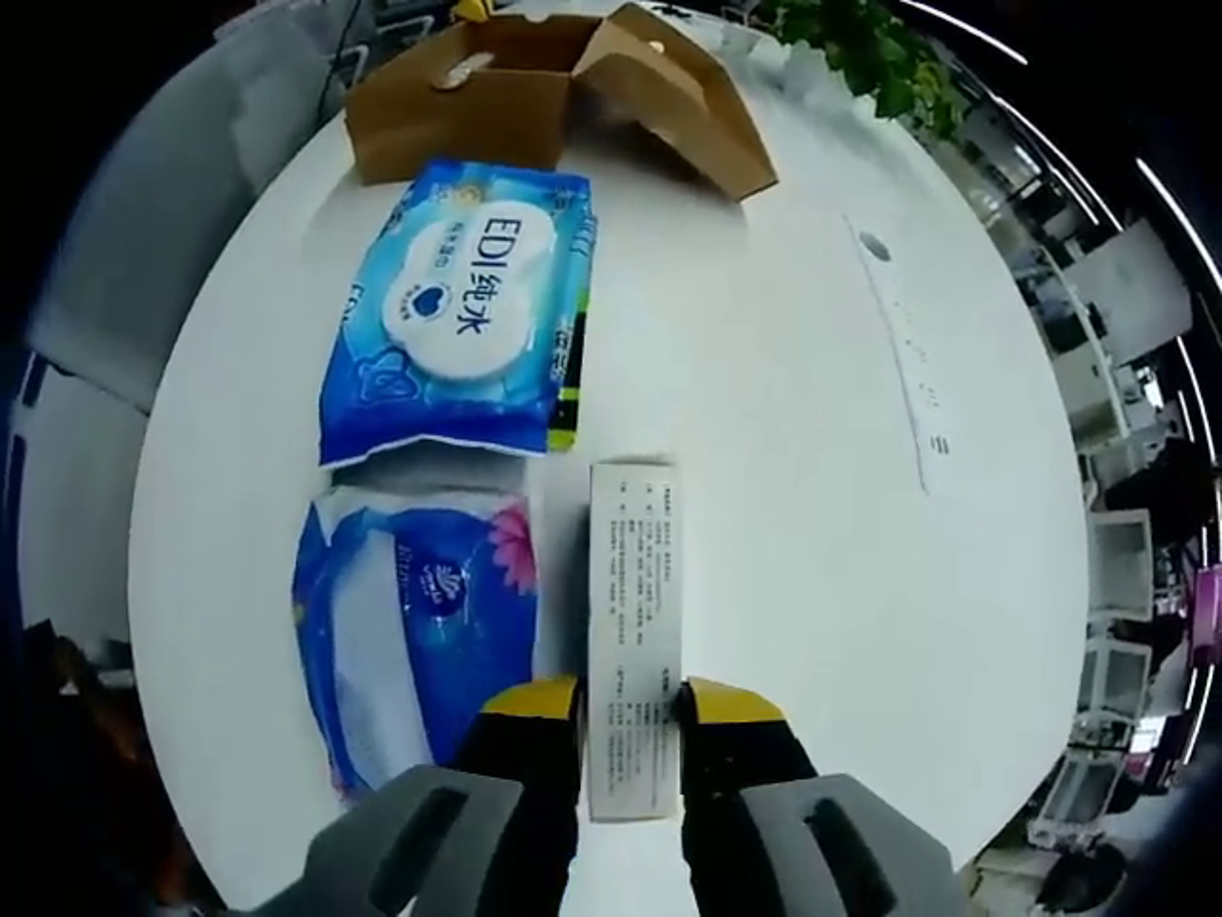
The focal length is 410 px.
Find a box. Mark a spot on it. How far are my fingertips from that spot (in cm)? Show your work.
Where the fingertips would meet: at (663, 654), depth ≈ 12.8 cm
Box: at (634, 677), depth ≈ 11.2 cm
Forward = object depth - fingertip depth = 11.2 - 12.8 = -1.6 cm
Right of the fingertips ≈ -1.0 cm
Down from the fingertips ≈ 0.1 cm
Straight-line distance = √(forward² + right² + down²) = √((-1.6)² + (-1.0)² + 0.1²) = 1.9 cm
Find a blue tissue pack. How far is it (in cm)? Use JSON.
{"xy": [468, 295], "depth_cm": 15.1}
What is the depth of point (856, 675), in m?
0.193
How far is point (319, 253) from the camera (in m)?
0.172
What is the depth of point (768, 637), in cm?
18.5
